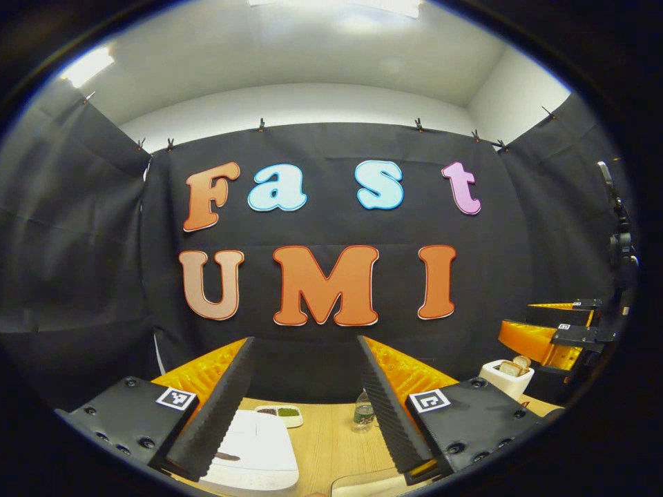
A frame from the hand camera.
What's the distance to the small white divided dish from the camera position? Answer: approx. 56.3 cm
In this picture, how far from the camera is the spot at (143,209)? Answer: approx. 83.7 cm
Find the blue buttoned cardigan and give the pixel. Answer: not in this picture
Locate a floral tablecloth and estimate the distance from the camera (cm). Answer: not found
